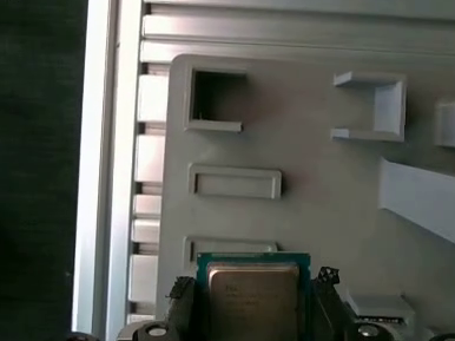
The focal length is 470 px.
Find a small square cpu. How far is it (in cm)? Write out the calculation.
Pixel: (256, 292)
Edge pixels: (204, 309), (307, 309)
Apparent size = 307 - 204 = 103 px
Real size ≈ 3.3 cm
Distance = focal length × real size / apparent size = 470 × 3.3 / 103 = 15.1 cm
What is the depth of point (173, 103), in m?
0.306
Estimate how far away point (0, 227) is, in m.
1.153
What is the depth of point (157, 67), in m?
0.318
